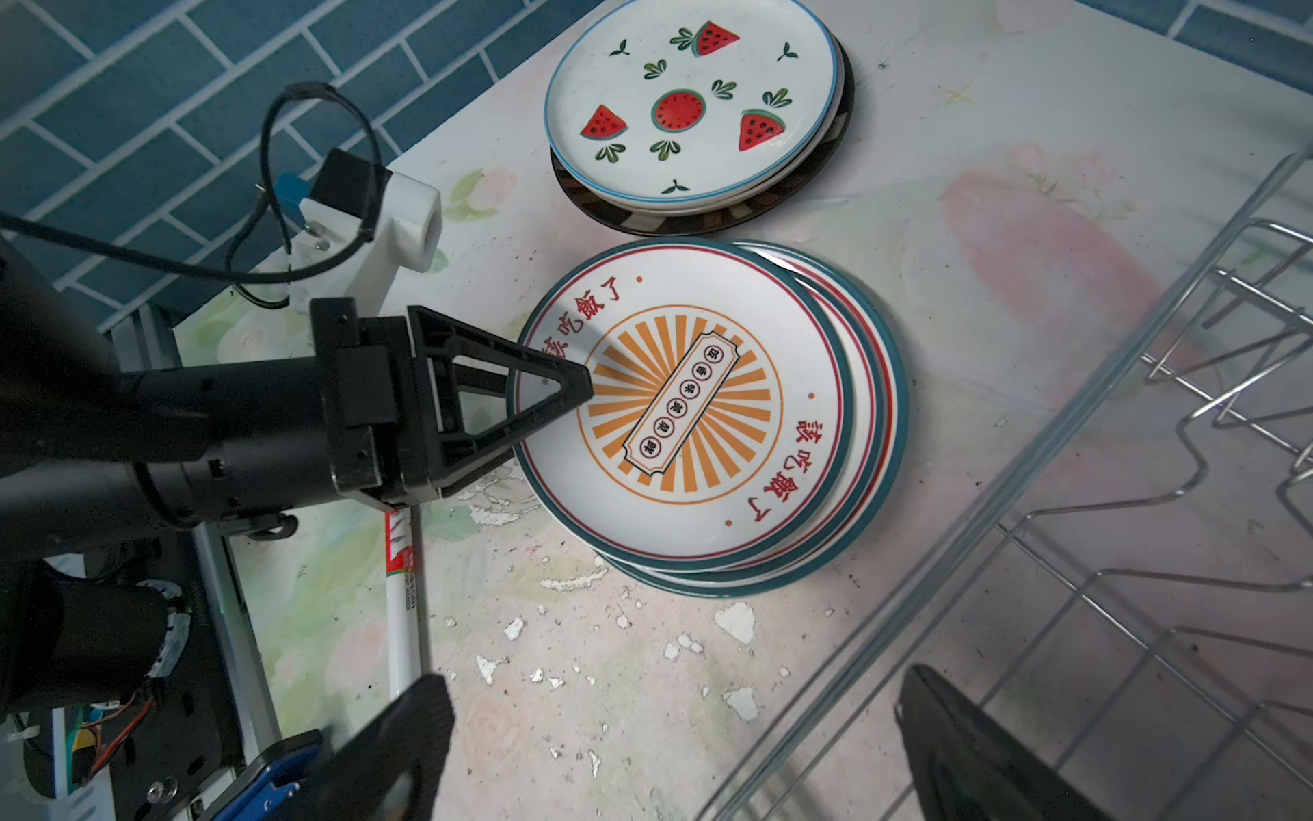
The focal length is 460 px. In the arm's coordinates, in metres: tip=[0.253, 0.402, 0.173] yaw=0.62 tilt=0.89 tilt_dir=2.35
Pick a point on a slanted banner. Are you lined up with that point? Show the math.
Slanted banner: pixel (683, 404)
Spot straight below the gripper: (723, 664)
Offset right in the image ≈ -0.014 m
Offset up in the image ≈ 0.129 m
Image right, in the arm's axes = (cos(yaw), sin(yaw)) = (cos(0.62), sin(0.62)) = (0.814, 0.581)
Image up, in the arm's axes = (-sin(yaw), cos(yaw)) = (-0.581, 0.814)
Move = offset right · image right + offset up · image up = -0.014 · (0.814, 0.581) + 0.129 · (-0.581, 0.814) = (-0.086, 0.097) m
New position = tip + move = (0.253, 0.402) + (-0.086, 0.097) = (0.167, 0.499) m
Length of the move = √((-0.086)² + 0.097²) = 0.130 m
Lined up (within 0.02 m)? 0.130 ≥ 0.02, so no
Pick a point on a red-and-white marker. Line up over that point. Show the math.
Red-and-white marker: pixel (403, 605)
Spot straight below the gripper: (723, 664)
Offset right in the image ≈ -0.184 m
Offset up in the image ≈ 0.029 m
Image right, in the arm's axes = (cos(yaw), sin(yaw)) = (cos(0.62), sin(0.62)) = (0.814, 0.581)
Image up, in the arm's axes = (-sin(yaw), cos(yaw)) = (-0.581, 0.814)
Move = offset right · image right + offset up · image up = -0.184 · (0.814, 0.581) + 0.029 · (-0.581, 0.814) = (-0.167, -0.083) m
New position = tip + move = (0.253, 0.402) + (-0.167, -0.083) = (0.086, 0.319) m
Length of the move = √((-0.167)² + (-0.083)²) = 0.186 m
Lined up before moving (within 0.02 m)? 0.186 ≥ 0.02, so no
